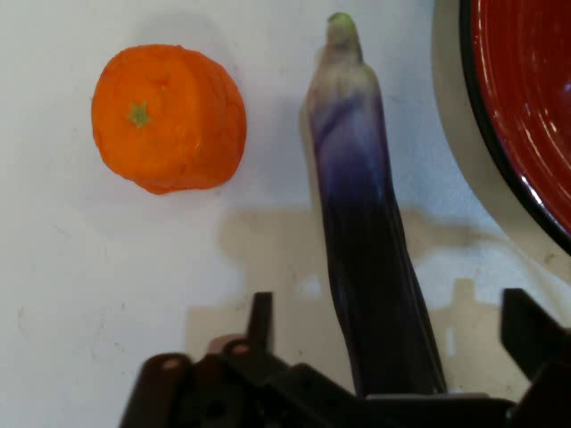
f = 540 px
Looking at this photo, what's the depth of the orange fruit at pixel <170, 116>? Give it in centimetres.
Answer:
That's 21.0 cm.
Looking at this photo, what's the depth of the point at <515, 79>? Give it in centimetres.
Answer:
That's 21.3 cm.
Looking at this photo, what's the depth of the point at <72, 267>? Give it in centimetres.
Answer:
That's 27.7 cm.
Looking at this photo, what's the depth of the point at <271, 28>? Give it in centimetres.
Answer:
That's 25.7 cm.
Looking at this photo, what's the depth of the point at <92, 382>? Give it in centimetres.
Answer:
That's 27.4 cm.
